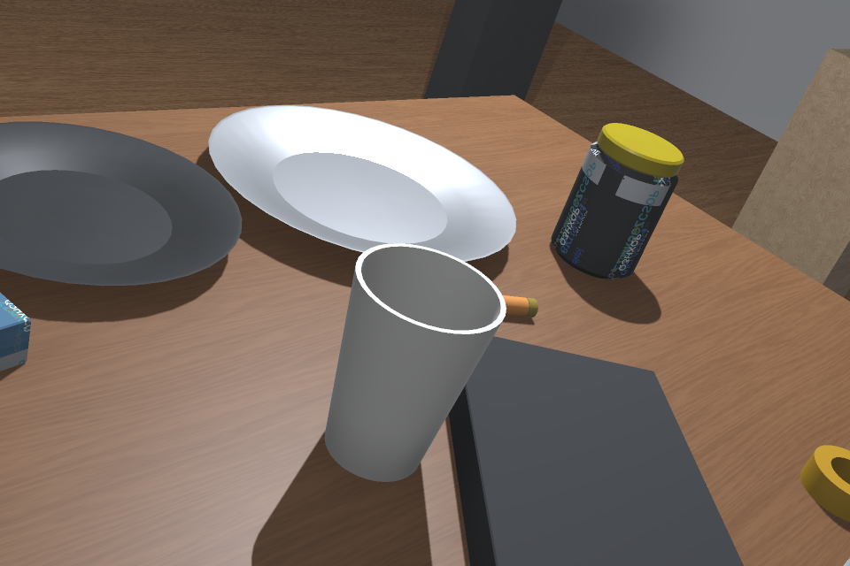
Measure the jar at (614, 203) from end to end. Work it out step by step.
True span ≈ 13.2 cm
Edge pixels: (583, 272), (648, 132)
Span in the image = √((648 − 583)² + (272 − 132)²) = 154 px
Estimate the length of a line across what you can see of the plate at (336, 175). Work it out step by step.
True span ≈ 26.2 cm
Edge pixels: (210, 133), (513, 234)
Span in the image = √((513 − 210)² + (234 − 133)²) = 319 px
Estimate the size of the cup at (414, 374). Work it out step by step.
True span ≈ 12.8 cm
Edge pixels: (395, 480), (437, 250)
Span in the image = √((437 − 395)² + (480 − 250)²) = 234 px
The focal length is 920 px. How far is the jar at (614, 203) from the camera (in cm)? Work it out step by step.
Depth = focal length × true span ÷ span in the image = 920 × 13.2 ÷ 154 = 78.9 cm
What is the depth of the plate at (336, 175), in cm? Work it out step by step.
Depth = focal length × true span ÷ span in the image = 920 × 26.2 ÷ 319 = 75.6 cm
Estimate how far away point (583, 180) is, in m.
0.776
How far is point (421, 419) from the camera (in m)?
0.475
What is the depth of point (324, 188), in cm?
77.2
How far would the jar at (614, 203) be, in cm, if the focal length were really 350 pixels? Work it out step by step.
Depth = focal length × true span ÷ span in the image = 350 × 13.2 ÷ 154 = 30.0 cm
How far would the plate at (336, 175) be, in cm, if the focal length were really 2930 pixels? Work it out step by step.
Depth = focal length × true span ÷ span in the image = 2930 × 26.2 ÷ 319 = 240.6 cm
